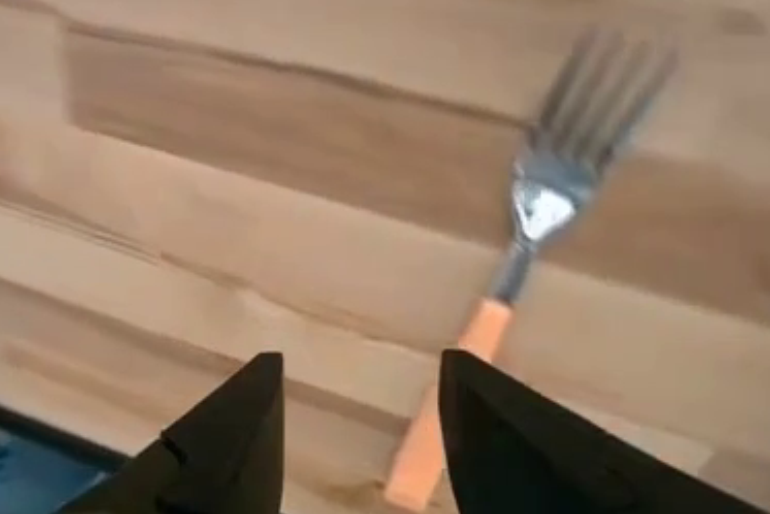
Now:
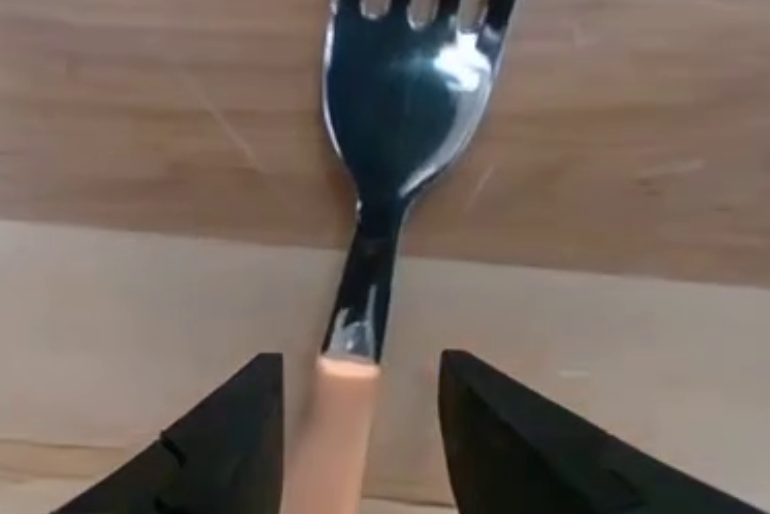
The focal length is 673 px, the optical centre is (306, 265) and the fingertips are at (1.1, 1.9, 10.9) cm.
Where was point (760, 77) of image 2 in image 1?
[738, 211]
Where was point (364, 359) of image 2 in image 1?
[505, 304]
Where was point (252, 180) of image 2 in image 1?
[469, 212]
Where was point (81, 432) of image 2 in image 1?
[361, 308]
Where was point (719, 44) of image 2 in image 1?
[719, 192]
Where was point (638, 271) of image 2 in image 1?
[658, 293]
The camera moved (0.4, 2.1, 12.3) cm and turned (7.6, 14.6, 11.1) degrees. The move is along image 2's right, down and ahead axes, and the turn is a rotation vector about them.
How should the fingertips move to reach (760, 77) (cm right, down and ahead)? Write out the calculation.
Match in image 1: (738, 211)
Lens distortion: small
Without the rotation = (738, 211) rotated by (-7.6, -14.6, -11.1) degrees = (517, 244)
Shift in x = 517 - 760 = -243 px
Pixels from centre = 517 - 306 = 211 px
Depth = (focal length * move right - pixels from centre * move ahead) / shift = (673 * 0.4 - 211 * 12.3) / (-243) = (269.2 - 2595.3) / (-243) = -2326.1 / (-243) = 9.6 cm
Right of the camera = (x - centre x) * depth / focal length = (760 - 306) * 9.6 / 673 = 6.5 cm
Down from the camera = (y - centre y) * depth / focal length = (77 - 265) * 9.6 / 673 = -2.7 cm
Offset = (right, down, depth) - fingertips = (6.5, -2.7, 9.6) - (1.1, 1.9, 10.9) = (5.4, -4.6, -1.3) cm
Between the fingers? no
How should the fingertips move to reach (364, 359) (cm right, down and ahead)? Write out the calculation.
Match in image 1: (505, 304)
Lens distortion: small, but the parallax is too slight for a reliable depth
Depth ≈ 11.3 cm
Right of the camera = (x - centre x) * depth / focal length = (364 - 306) * 11.3 / 673 = 1.0 cm
Down from the camera = (y - centre y) * depth / focal length = (359 - 265) * 11.3 / 673 = 1.6 cm
Offset = (right, down, depth) - fingertips = (1.0, 1.6, 11.3) - (1.1, 1.9, 10.9) = (-0.1, -0.3, 0.4) cm
Between the fingers? yes
